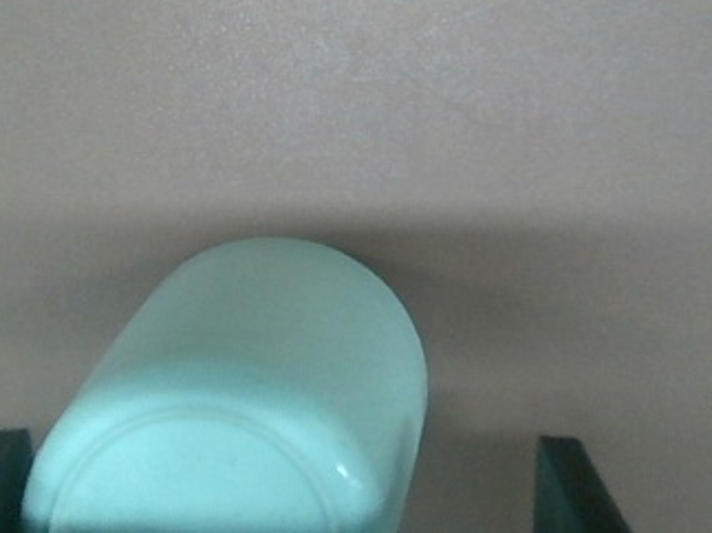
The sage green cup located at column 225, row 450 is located 0.051 meters from the end effector's fingertips.
